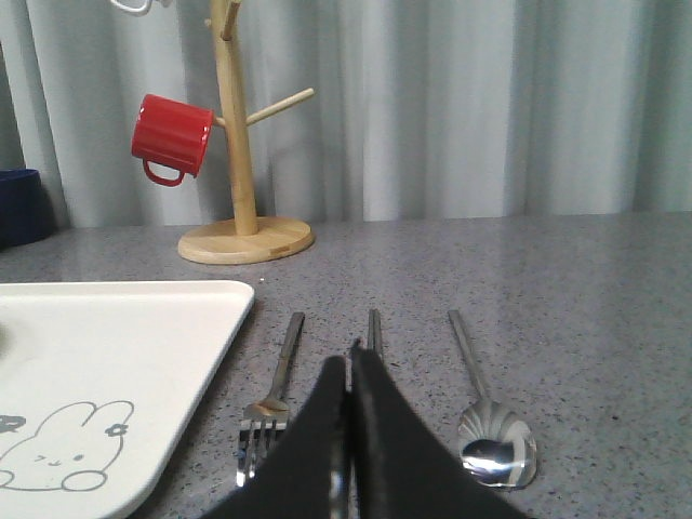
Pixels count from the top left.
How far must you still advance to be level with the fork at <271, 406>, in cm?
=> 13.2 cm
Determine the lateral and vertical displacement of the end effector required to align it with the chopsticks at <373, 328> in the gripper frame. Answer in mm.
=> 18 mm to the right / 123 mm down
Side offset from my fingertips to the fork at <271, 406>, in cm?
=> 4.1 cm to the left
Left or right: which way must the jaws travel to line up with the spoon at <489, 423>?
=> right
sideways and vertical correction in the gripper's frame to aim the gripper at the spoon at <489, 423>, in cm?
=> 7.1 cm to the right / 10.9 cm down
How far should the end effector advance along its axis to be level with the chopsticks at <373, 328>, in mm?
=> 249 mm
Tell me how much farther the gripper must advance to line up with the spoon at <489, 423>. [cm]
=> 12.7 cm
